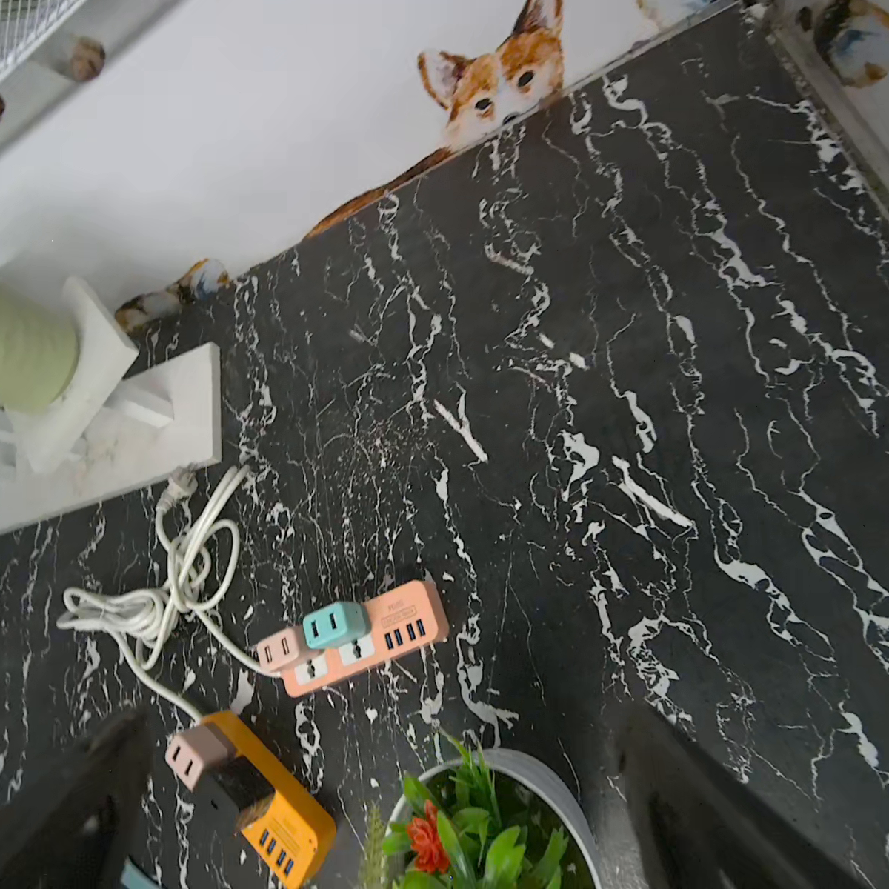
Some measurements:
sideways move needed to align with the teal plug?
4.5cm to the left, approximately.
Where does the pink power strip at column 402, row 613 sit, left or right, with respect to the gripper?
Right for the pink power strip.
After a 40cm push forward along its pointing axis, is the end effector still shy of the pink power strip?
No.
36cm forward along the gripper axis — would that still leave it short of the teal plug?
No.
